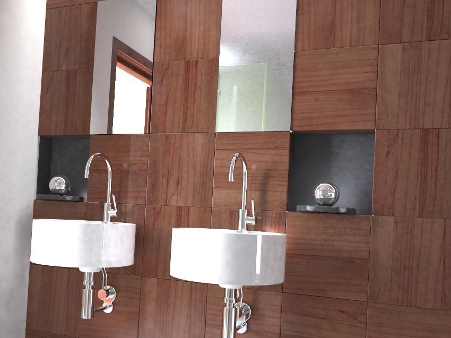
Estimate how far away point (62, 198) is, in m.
2.26
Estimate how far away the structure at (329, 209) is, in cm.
180.1
